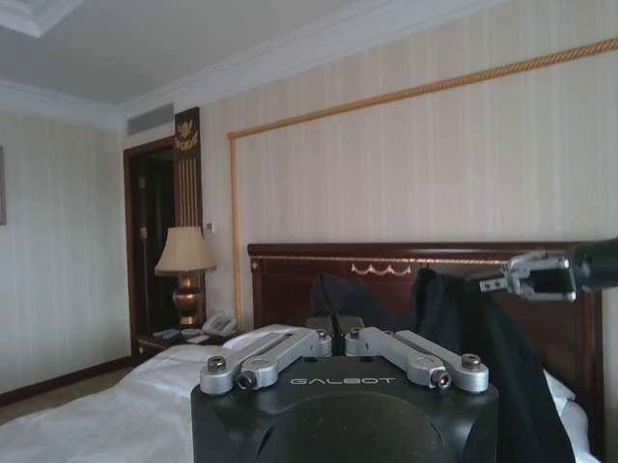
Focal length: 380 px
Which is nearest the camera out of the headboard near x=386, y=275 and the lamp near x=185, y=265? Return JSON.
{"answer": "headboard"}
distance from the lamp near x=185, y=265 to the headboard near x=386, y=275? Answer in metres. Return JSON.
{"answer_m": 1.387}
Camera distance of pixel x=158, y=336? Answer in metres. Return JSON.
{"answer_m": 2.537}
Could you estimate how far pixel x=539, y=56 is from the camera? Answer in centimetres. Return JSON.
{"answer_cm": 162.4}
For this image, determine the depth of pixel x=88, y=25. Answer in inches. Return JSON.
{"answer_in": 86.4}
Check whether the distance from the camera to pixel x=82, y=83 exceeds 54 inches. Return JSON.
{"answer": true}
